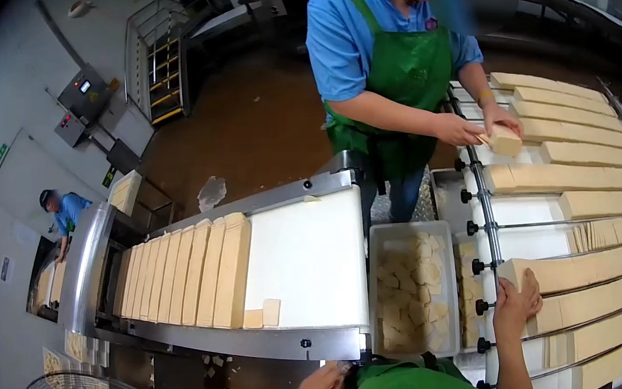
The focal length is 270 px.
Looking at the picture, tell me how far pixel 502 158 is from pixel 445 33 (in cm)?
38.9

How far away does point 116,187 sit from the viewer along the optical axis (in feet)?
6.775

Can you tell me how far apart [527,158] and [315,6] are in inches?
28.61

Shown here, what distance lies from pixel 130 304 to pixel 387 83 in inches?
53.84

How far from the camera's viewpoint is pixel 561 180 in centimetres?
49.6

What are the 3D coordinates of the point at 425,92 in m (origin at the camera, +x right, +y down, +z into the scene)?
(0.299, -0.287, 0.639)

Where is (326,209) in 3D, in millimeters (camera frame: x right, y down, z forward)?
(47, 44, 790)

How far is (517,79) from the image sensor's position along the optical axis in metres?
0.718

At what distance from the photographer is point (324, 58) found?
558 mm

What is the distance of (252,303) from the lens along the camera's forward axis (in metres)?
0.737

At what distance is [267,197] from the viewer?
36.25 inches

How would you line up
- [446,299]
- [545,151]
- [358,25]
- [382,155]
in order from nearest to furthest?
[358,25]
[545,151]
[382,155]
[446,299]

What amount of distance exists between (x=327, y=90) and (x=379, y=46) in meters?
0.163

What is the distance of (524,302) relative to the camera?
352 millimetres

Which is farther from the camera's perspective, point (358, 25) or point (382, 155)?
point (382, 155)

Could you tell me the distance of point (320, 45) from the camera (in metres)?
0.547

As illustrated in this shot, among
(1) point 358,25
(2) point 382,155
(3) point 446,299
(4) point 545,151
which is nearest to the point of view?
(1) point 358,25

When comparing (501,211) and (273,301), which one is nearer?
(501,211)

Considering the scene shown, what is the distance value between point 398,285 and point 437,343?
0.357m

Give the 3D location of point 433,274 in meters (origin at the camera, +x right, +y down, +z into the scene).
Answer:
(0.616, 0.393, 1.192)

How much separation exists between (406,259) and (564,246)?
83.1 cm

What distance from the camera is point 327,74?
58.2cm
